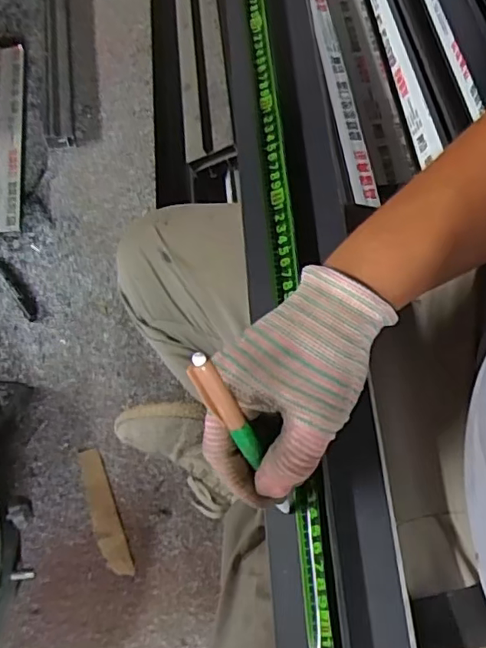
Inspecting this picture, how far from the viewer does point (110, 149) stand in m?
0.968

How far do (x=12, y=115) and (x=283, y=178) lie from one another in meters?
0.733

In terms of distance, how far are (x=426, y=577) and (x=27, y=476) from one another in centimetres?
52.9

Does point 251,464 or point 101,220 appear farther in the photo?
point 101,220

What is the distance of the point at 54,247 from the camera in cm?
86.8

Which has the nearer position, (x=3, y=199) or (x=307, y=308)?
(x=307, y=308)

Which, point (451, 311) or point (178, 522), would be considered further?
point (178, 522)

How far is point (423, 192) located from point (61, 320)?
2.043 ft

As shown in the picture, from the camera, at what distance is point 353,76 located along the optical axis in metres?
0.829

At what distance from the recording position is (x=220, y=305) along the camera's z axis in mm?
483

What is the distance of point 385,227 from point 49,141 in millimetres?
815

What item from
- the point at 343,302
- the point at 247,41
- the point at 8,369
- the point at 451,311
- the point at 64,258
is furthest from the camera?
the point at 64,258

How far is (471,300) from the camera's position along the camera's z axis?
372 mm

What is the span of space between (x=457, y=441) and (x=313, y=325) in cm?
13.2

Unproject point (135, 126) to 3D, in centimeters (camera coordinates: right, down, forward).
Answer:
(-19.1, -35.1, 98.6)

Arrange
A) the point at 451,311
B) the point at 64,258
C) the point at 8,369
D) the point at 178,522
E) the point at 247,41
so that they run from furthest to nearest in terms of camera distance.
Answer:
the point at 64,258 > the point at 8,369 > the point at 178,522 > the point at 247,41 > the point at 451,311

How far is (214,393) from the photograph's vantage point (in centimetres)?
28.9

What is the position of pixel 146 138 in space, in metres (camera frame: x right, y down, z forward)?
(-0.168, -0.325, 0.972)

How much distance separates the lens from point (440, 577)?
1.097 feet

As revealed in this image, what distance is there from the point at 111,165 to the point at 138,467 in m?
0.517

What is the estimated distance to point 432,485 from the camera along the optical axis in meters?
0.357

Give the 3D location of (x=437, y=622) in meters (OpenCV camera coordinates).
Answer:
(0.116, 0.177, 0.326)

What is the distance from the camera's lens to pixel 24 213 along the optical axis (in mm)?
895
